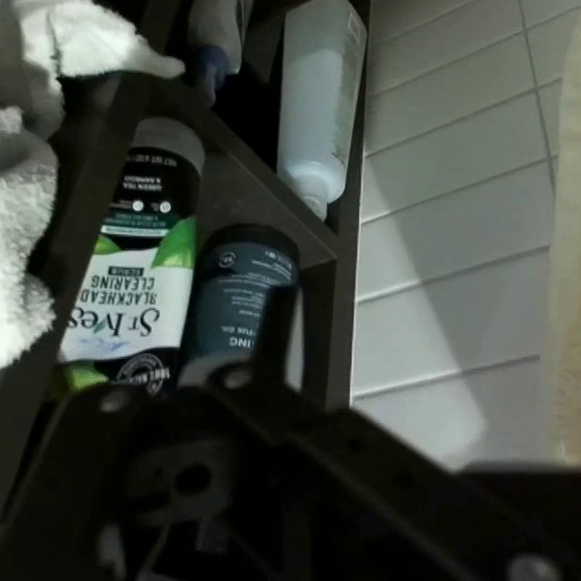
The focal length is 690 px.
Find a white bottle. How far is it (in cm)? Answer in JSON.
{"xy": [324, 90], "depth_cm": 53.6}
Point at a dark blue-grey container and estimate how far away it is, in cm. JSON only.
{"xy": [244, 293], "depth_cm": 42.5}
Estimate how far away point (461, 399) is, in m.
0.401
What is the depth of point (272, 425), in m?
0.101
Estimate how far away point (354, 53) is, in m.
0.582
